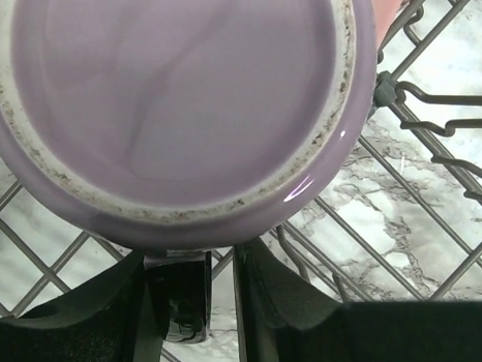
Q: Compared with panning right, does panning the camera left carry less or more chance of the dish rack @ (432, 212) blocking the middle of the view?
A: Less.
Q: Should a person facing the camera turn right to look at the dish rack @ (432, 212)?
A: No.
